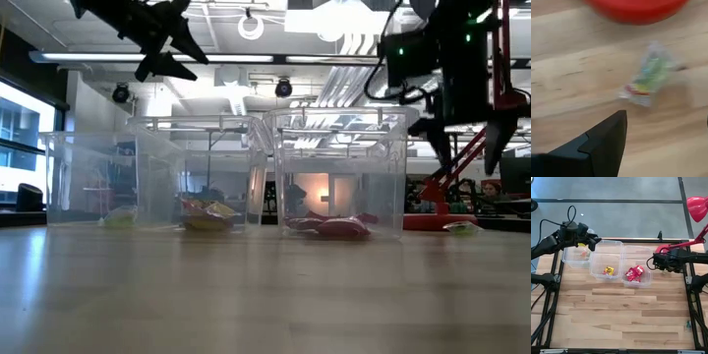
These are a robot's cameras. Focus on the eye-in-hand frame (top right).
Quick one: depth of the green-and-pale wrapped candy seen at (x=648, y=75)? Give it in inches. 7.6 inches
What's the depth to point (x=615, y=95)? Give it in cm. 19.9 centimeters
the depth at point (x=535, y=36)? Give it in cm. 20.2 centimeters
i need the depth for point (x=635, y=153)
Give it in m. 0.203 meters
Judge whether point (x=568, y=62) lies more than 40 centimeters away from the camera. nope
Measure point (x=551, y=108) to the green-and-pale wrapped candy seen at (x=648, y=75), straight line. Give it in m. 0.110 meters
